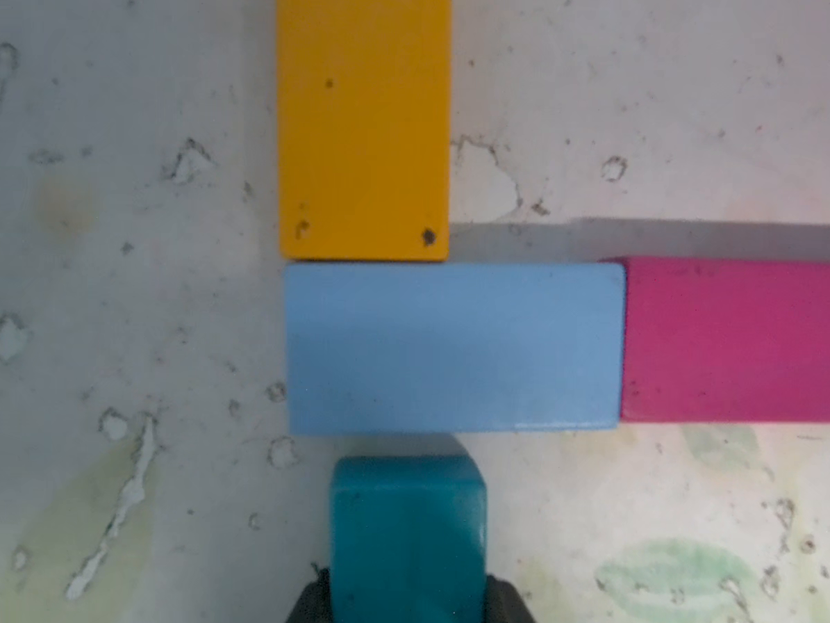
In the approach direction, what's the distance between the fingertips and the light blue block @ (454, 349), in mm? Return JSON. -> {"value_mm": 6}
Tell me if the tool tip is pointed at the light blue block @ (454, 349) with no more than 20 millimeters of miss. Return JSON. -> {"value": false}
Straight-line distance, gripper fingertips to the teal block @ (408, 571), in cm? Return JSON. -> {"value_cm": 1.6}
